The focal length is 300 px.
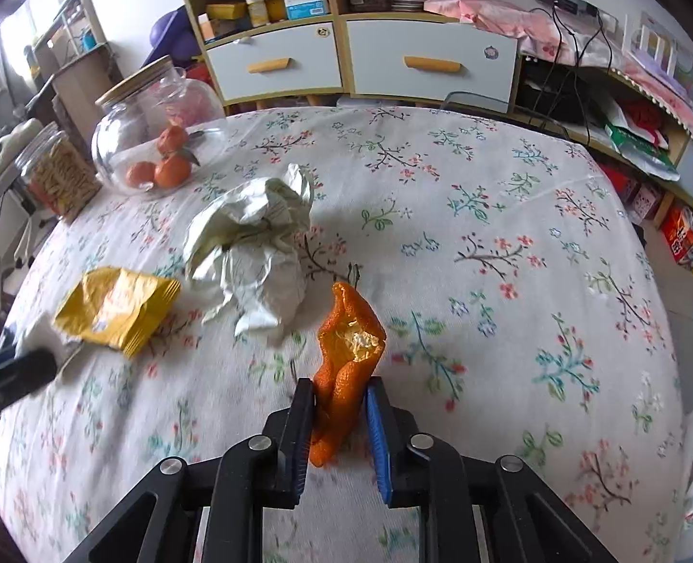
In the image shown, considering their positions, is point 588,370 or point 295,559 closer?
point 295,559

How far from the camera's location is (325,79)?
605mm

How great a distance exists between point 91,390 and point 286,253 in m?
0.167

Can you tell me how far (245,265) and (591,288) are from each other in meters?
0.210

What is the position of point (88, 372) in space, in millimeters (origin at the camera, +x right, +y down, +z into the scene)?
(-183, 58, 143)

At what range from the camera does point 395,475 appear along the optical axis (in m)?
0.064

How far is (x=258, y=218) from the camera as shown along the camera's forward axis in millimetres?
145

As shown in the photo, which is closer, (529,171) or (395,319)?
(395,319)

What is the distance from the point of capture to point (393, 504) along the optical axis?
0.060 metres

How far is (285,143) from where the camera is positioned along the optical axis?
25.9cm

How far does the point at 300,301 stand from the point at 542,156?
10.25 inches

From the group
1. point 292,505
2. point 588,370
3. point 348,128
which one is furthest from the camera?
point 348,128

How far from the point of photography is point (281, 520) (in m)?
0.097

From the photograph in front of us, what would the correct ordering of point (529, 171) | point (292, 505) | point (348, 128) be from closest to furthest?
1. point (292, 505)
2. point (529, 171)
3. point (348, 128)

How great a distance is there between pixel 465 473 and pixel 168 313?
7.21 inches

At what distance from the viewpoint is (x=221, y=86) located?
0.653 meters

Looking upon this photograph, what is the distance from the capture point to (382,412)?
0.296 feet

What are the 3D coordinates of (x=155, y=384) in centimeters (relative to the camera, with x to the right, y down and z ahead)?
(-11.2, 5.7, 13.9)

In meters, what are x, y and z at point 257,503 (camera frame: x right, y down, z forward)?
(-0.022, 0.053, 0.055)

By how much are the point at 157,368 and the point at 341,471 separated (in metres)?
0.121

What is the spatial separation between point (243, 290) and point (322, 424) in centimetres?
7.6

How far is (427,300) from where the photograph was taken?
0.500 feet

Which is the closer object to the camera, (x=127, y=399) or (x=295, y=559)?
(x=295, y=559)
